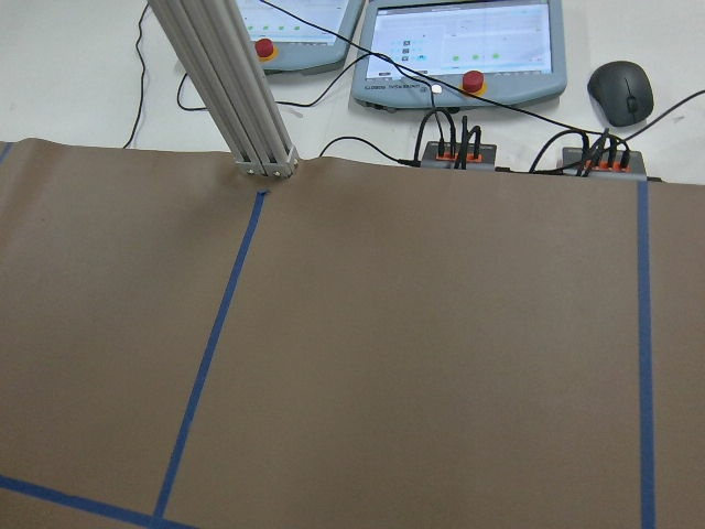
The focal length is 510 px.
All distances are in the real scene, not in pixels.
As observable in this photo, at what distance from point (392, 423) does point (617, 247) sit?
27.3cm

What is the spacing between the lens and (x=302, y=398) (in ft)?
1.55

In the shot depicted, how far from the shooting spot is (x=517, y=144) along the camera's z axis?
27.12 inches

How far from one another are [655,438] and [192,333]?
43.2cm

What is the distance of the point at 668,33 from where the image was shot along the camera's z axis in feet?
2.42

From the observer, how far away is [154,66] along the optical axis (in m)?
0.90

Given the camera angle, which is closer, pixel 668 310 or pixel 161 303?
pixel 668 310

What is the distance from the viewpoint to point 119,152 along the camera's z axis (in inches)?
26.08

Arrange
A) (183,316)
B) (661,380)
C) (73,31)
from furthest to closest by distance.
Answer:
(73,31), (183,316), (661,380)

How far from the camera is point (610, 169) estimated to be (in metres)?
0.61

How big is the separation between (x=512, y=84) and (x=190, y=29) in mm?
453

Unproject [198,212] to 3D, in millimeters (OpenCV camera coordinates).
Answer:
(-181, -59, 596)

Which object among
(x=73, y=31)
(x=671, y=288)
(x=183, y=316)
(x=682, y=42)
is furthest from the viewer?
(x=73, y=31)

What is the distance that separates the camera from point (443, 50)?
29.82 inches

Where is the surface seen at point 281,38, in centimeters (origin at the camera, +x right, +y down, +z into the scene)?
(-11.8, -36.6, 82.8)

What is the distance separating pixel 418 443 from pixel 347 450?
2.43 inches

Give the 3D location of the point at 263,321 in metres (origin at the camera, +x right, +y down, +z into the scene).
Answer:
(-0.091, 0.059, 0.517)

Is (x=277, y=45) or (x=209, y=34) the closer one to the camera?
(x=209, y=34)

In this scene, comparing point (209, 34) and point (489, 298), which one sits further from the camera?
point (489, 298)

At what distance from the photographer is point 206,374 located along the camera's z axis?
0.50 meters

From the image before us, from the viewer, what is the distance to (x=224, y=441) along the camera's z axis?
0.47 meters

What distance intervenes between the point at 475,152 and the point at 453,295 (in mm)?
238

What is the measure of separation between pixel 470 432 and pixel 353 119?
19.43 inches
